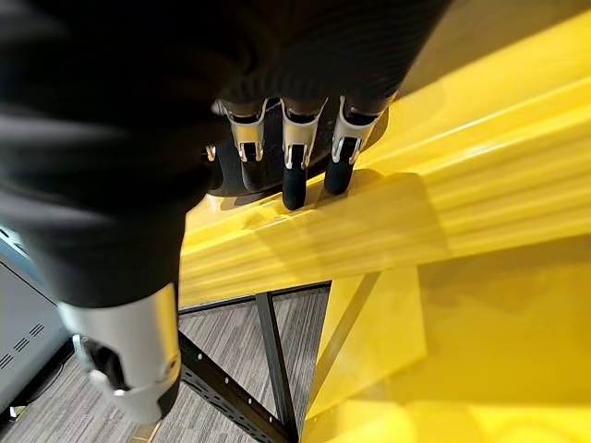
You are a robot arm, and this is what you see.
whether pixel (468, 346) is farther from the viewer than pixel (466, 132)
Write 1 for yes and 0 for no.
1

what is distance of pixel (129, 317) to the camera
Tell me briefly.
6.8cm from the camera.

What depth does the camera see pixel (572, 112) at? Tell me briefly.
Roughly 10.2cm from the viewpoint.

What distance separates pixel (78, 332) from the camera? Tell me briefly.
About 6.8cm from the camera.

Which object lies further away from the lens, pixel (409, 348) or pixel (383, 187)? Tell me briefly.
I think pixel (409, 348).

